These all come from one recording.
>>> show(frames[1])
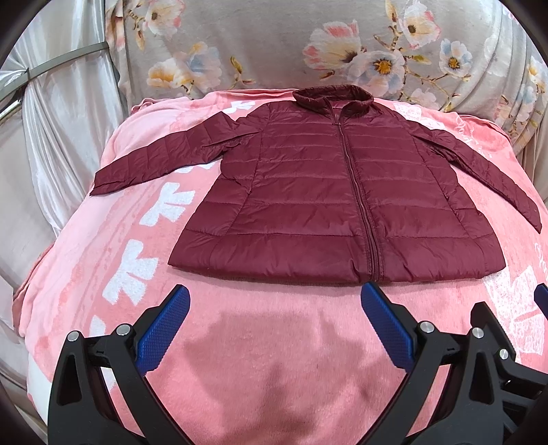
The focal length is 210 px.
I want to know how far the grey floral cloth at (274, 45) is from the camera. About 45.7 cm.
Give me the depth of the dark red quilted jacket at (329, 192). About 30.4 cm.
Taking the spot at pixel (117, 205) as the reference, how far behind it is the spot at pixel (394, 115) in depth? About 9.6 cm.
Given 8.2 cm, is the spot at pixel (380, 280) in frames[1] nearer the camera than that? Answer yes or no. No.
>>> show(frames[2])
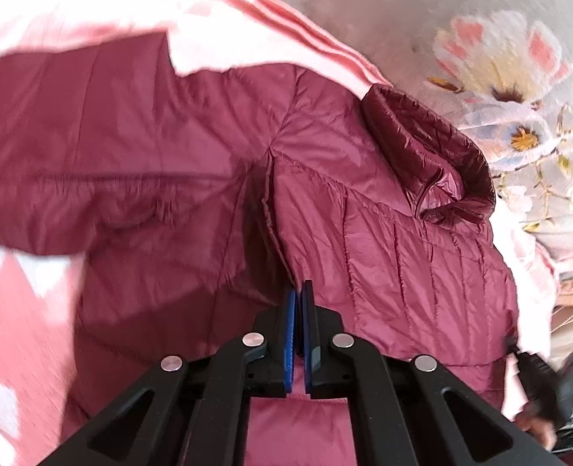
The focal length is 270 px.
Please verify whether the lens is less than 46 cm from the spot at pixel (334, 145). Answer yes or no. Yes.
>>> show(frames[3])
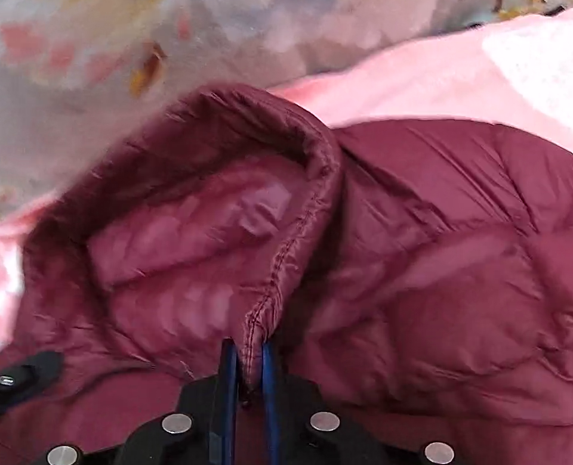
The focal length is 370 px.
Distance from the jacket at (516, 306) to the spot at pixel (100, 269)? About 23.5 cm.
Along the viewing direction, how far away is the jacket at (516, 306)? About 11.6 cm.
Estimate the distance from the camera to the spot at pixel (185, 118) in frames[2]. About 16.8 cm.
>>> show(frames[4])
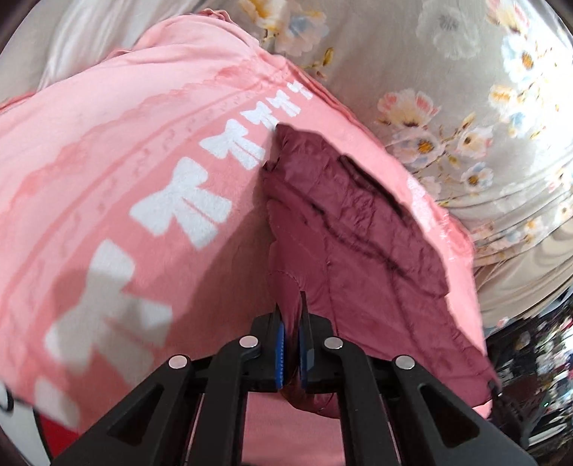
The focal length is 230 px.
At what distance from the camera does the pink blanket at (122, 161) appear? About 20.6 cm.
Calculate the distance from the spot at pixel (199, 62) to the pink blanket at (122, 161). About 35.2 cm.
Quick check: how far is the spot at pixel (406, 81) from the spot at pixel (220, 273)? About 73.1 cm.
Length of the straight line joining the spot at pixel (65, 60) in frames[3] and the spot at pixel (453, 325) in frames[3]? About 28.3 cm.
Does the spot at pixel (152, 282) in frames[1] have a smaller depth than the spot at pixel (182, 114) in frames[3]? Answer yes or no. No.
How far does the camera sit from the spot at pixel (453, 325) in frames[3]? About 12.4 cm.
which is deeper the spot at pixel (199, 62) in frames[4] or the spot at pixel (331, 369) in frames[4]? The spot at pixel (199, 62) in frames[4].
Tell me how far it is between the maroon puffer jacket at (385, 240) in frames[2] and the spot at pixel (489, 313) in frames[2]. About 21.9 cm.
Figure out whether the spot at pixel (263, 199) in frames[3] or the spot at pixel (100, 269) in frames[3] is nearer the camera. The spot at pixel (263, 199) in frames[3].
